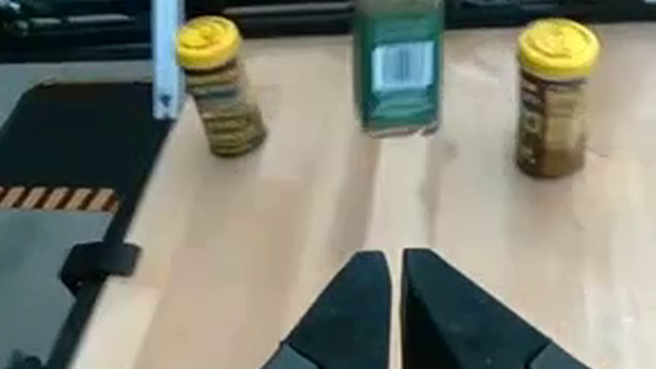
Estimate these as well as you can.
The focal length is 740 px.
Question: depth of the point at <233, 238>
Answer: About 0.539 metres from the camera.

Question: The point at <417, 99> — depth?
Answer: That's 0.375 metres.

Question: Is the point at <276, 92> nearer the camera than the point at <130, 92> is?
Answer: Yes.

Question: I'm trying to tell which is farther from the camera, the point at <536, 281> or the point at <488, 30>.
Answer: Looks like the point at <488, 30>.

Question: Depth to the point at <511, 253>, please.
Answer: It's roughly 0.489 metres from the lens.

